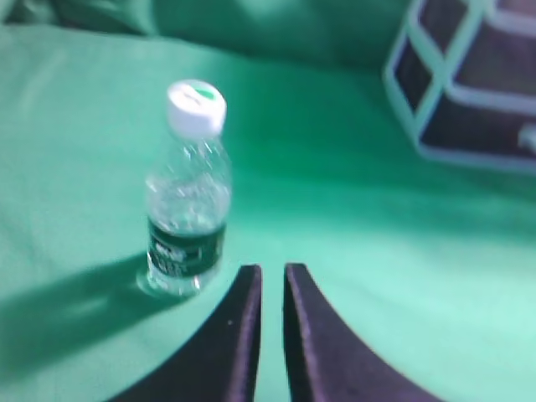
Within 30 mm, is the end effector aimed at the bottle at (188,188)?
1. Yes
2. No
2.
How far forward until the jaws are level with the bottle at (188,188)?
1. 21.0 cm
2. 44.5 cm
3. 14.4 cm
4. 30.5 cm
3.
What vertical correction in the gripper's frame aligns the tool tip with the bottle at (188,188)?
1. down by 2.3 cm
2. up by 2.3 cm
1.
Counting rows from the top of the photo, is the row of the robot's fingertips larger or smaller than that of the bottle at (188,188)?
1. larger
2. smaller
1.
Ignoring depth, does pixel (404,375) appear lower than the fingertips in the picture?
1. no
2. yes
2.
